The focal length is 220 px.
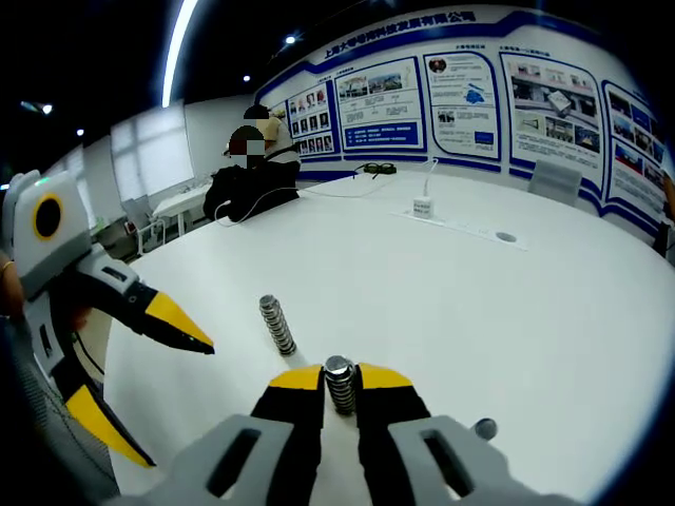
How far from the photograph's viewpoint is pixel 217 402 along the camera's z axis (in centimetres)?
12.9

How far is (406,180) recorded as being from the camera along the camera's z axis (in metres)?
0.785

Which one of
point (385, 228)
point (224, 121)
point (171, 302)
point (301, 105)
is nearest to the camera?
point (171, 302)

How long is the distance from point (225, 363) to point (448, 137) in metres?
2.269

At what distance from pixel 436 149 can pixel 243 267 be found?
2.182 metres

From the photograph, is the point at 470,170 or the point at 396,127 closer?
the point at 470,170

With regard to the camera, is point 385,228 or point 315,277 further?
point 385,228

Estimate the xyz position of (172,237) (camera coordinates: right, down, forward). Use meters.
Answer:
(-1.534, -0.208, 1.581)

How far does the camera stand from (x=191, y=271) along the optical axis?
0.331 meters

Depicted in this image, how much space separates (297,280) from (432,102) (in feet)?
7.312

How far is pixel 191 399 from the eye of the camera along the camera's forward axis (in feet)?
0.417

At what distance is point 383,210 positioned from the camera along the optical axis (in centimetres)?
47.9

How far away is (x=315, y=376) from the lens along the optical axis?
8.4 cm

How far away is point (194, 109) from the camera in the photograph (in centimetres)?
290.8

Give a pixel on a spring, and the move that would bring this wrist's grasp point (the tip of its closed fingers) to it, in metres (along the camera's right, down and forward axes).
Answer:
(277,322), offset (-0.051, -0.016, 0.030)

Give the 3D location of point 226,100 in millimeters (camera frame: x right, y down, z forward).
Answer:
(-2413, -3352, 3272)

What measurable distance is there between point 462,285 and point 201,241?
1.760 feet

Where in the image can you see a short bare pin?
(484, 428)

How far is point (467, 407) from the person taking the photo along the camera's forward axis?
10.9cm
